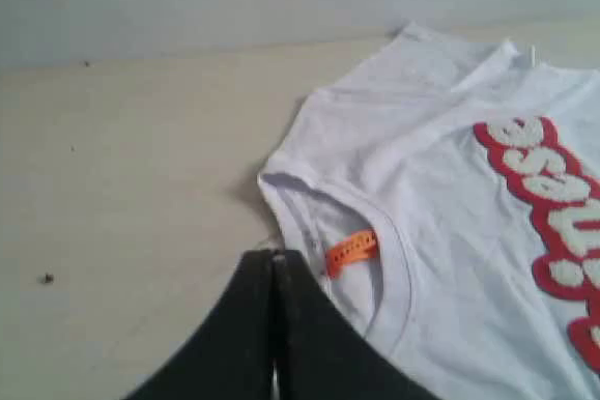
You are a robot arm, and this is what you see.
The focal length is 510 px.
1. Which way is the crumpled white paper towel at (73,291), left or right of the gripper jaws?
I'd need a view that shows the crumpled white paper towel, and this one doesn't.
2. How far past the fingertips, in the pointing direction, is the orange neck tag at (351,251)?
20.6 centimetres or so.
